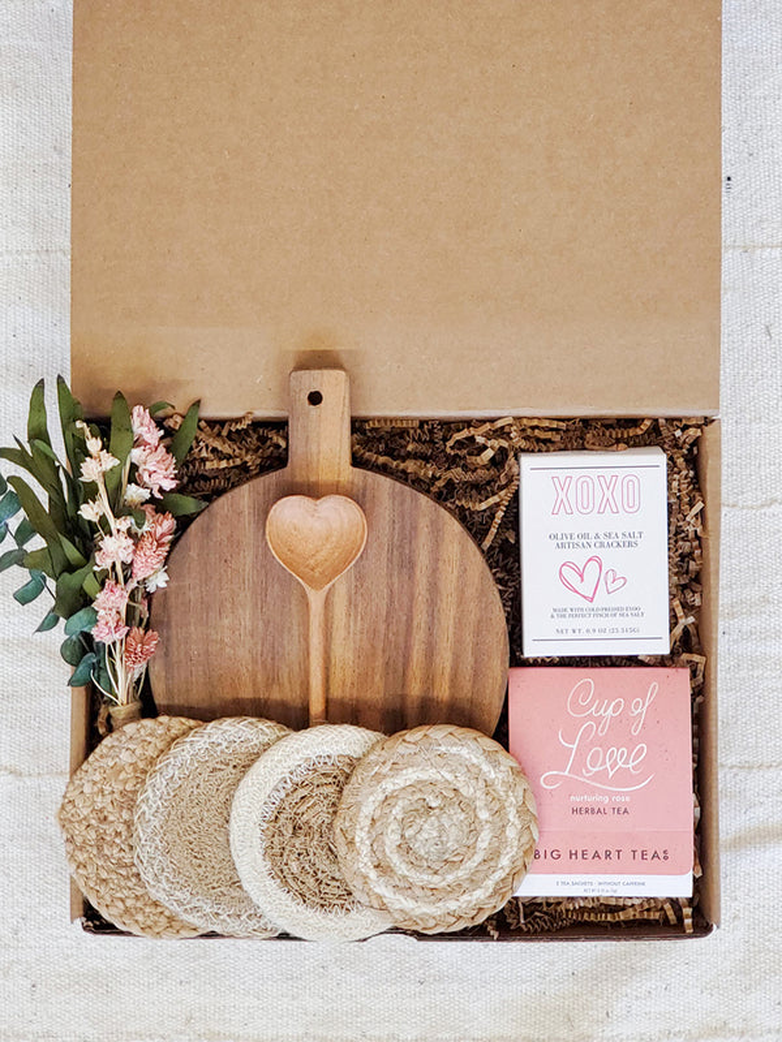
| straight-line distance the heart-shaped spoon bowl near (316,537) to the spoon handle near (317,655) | 6 cm |
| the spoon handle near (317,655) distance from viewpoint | 67 cm |
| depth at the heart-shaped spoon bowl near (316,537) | 66 cm |
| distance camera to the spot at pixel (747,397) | 74 cm |
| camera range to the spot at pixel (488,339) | 67 cm |
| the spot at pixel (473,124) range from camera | 66 cm |
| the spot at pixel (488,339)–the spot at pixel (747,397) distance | 17 cm |
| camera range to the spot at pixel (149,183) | 67 cm |
